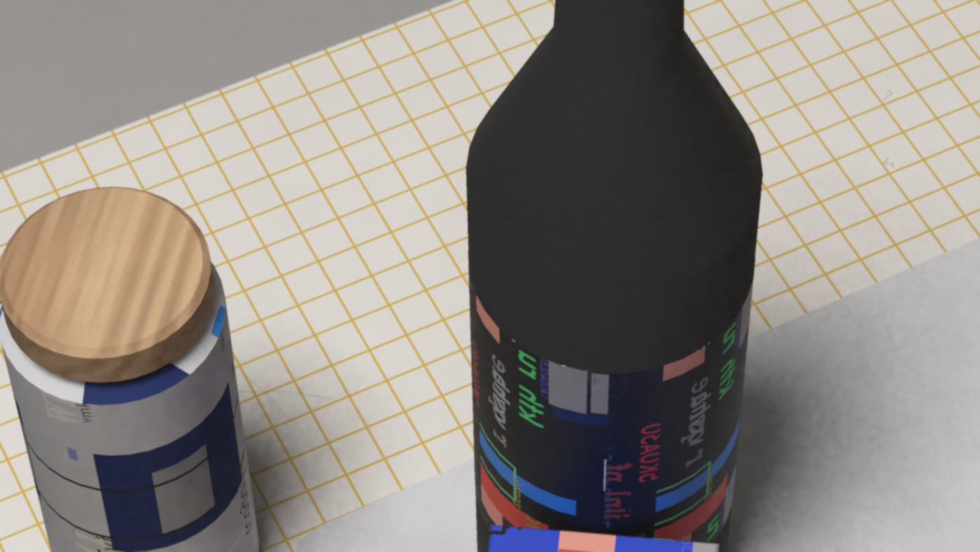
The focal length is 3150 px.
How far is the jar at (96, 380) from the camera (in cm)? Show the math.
Physical size ≈ 6.0 cm
Edges: (13, 392), (233, 362)
Apparent size = sqrt((233 - 13)^2 + (392 - 362)^2) = 222 px
Distance = focal length * physical size / apparent size = 3150 * 6.0 / 222 = 85.1 cm
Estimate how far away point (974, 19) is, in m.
1.079
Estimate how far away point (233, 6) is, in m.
2.308
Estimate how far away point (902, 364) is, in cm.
99.4
